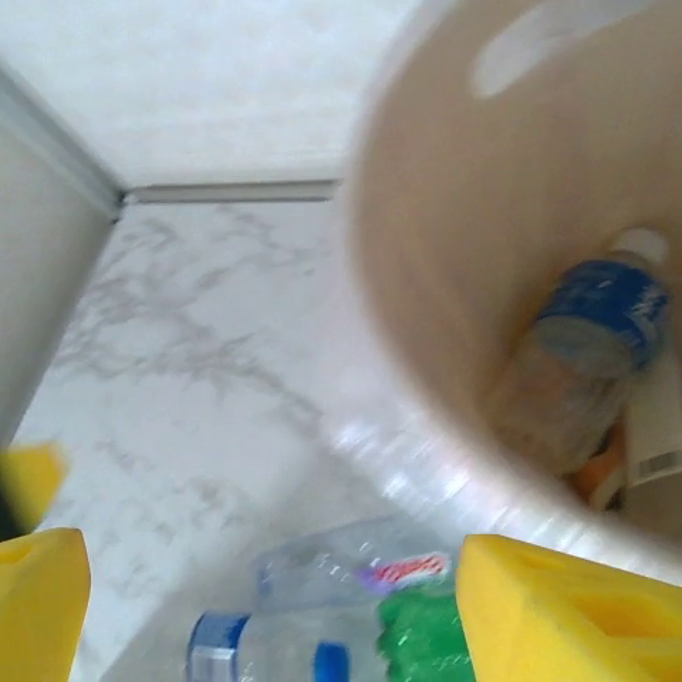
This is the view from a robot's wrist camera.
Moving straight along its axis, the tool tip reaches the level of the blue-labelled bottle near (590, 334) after 8.7 inches.
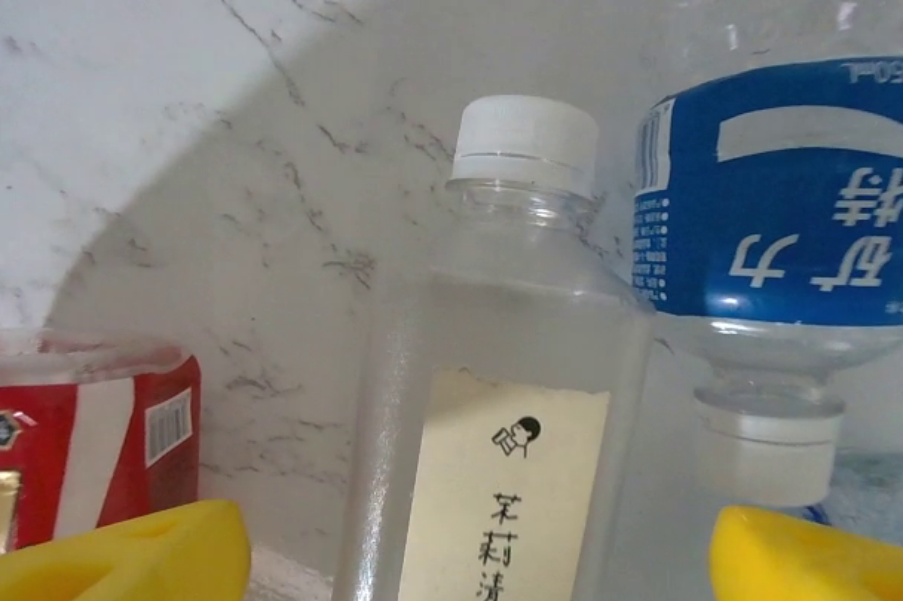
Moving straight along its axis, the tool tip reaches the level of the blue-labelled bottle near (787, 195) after 1.5 inches.
